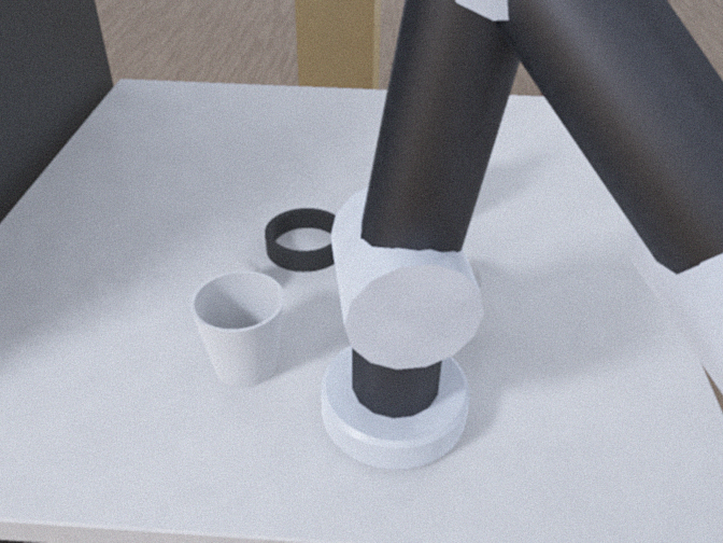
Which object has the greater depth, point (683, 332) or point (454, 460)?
point (454, 460)
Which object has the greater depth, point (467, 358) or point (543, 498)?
point (467, 358)
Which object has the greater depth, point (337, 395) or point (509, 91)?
point (337, 395)
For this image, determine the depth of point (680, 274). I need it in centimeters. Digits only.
35.1
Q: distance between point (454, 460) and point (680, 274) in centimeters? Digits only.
28.7
